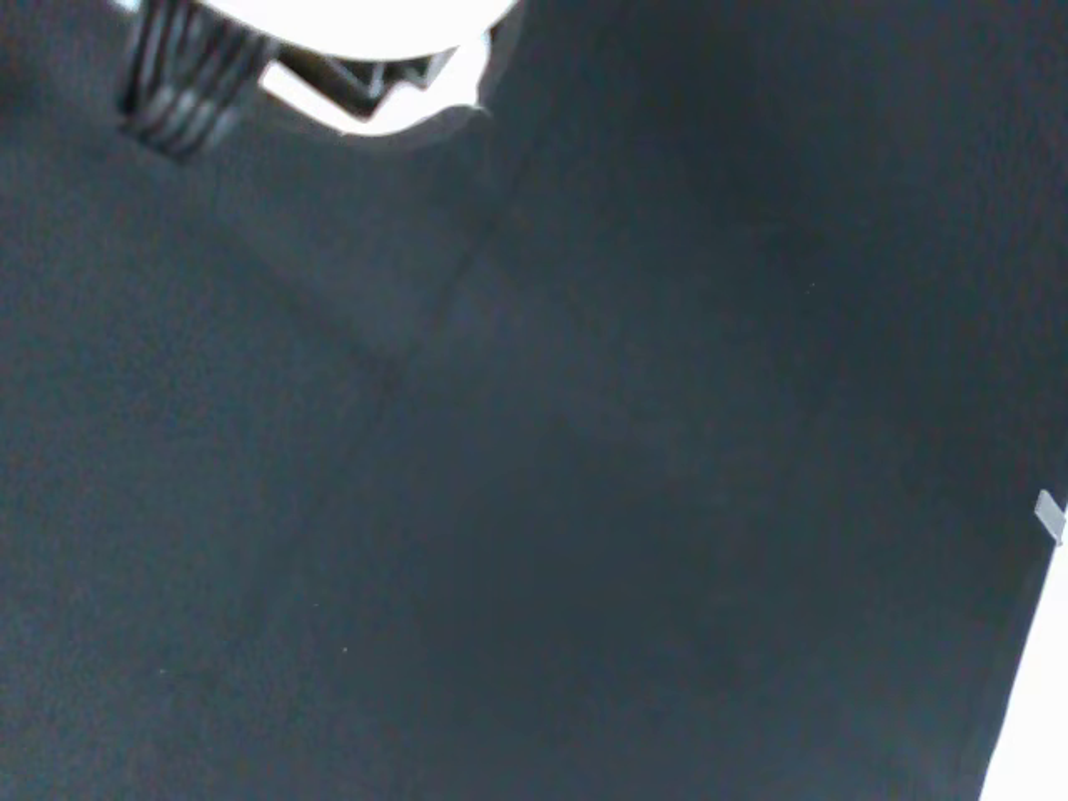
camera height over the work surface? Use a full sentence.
The camera is 30.7 centimeters above the work surface.
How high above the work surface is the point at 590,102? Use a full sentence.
Measured up from the work surface, the point at 590,102 is at 0.0 centimeters.
